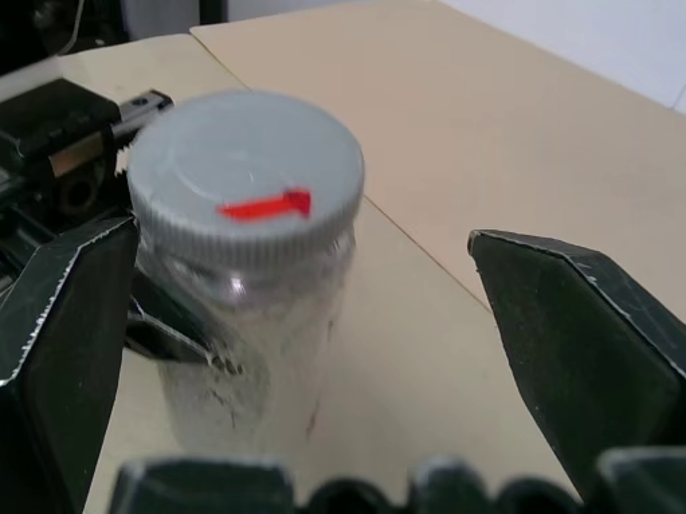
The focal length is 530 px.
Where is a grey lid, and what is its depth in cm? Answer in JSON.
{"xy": [231, 150], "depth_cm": 10.9}
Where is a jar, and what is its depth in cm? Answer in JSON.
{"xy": [246, 179], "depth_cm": 10.1}
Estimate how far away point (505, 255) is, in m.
0.089
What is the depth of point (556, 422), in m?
0.076
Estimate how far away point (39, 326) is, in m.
0.062
